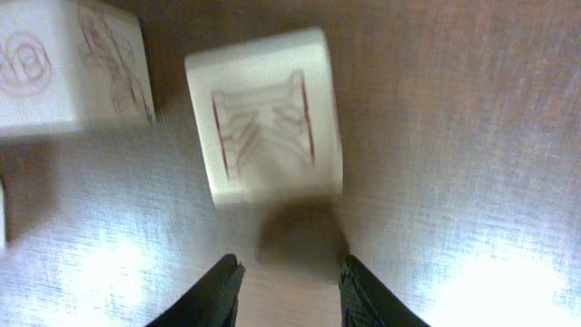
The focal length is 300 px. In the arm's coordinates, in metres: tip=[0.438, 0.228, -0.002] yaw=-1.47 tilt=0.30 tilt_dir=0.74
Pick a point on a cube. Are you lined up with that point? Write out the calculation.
Cube: pixel (260, 81)
Spot straight below the gripper: (290, 261)
Offset right in the image ≈ -0.001 m
Offset up in the image ≈ 0.056 m
Image right, in the arm's axes = (cos(yaw), sin(yaw)) = (cos(-1.47), sin(-1.47)) = (0.101, -0.995)
Image up, in the arm's axes = (-sin(yaw), cos(yaw)) = (0.995, 0.101)
Move = offset right × image right + offset up × image up = -0.001 × (0.101, -0.995) + 0.056 × (0.995, 0.101) = (0.056, 0.007) m
Target = tip + move = (0.438, 0.228) + (0.056, 0.007) = (0.494, 0.235) m
Distance to move = √(0.056² + 0.007²) = 0.056 m
Lined up (within 0.02 m)? 0.056 ≥ 0.02, so no
